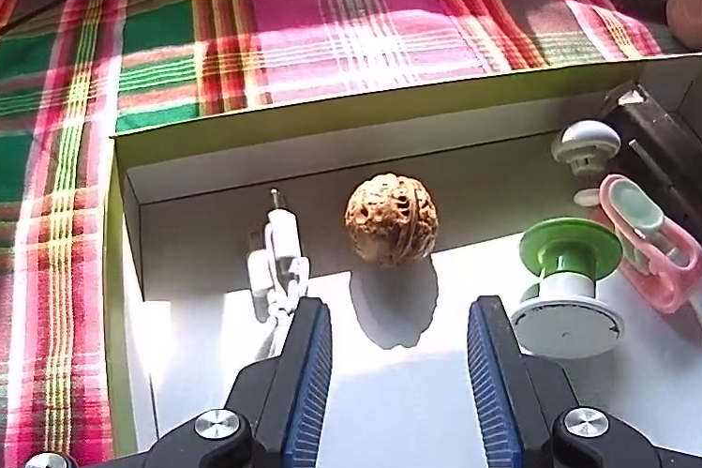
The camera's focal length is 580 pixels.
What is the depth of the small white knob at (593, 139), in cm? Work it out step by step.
Real span: about 2.1 cm
Endpoints: (570, 168), (606, 124)
Apparent span = sqrt((606 - 570)^2 + (168 - 124)^2) = 57 px
Depth = focal length * real span / apparent span = 580 * 2.1 / 57 = 21.4 cm
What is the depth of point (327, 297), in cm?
17.6
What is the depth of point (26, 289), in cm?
16.6
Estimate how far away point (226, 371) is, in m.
0.156
